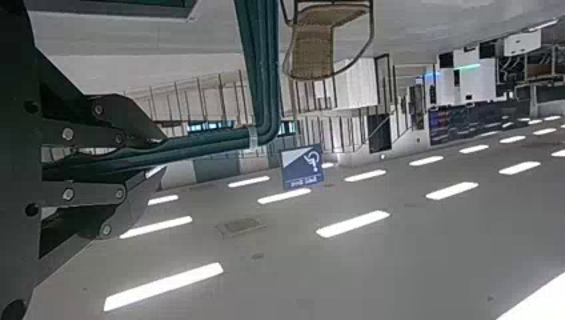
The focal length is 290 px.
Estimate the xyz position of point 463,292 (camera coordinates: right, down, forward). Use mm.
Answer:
(1593, 1156, 2555)

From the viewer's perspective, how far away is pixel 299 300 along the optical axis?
109.80 inches

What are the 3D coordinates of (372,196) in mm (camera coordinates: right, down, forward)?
(1661, 631, 5455)

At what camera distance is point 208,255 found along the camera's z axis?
3.972m

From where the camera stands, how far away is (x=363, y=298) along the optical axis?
268.8 centimetres

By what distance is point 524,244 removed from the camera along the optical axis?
3153 millimetres

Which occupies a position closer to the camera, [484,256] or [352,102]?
[484,256]

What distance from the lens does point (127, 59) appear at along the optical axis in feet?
11.595

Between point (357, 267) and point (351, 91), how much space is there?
320.8 centimetres

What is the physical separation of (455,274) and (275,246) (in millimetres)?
2155

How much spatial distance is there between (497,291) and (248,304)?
2251 millimetres

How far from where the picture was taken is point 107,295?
10.739 ft

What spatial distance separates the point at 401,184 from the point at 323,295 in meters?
3.742

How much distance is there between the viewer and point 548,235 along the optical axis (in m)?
3.274

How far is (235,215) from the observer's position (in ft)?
17.666

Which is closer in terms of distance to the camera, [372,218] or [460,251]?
[460,251]

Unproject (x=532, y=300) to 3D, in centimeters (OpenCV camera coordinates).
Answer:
(197.8, 109.9, 229.5)

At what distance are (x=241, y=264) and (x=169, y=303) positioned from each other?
92.7 cm

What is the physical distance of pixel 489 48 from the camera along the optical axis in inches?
209.77

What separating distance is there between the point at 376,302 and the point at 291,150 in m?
2.068
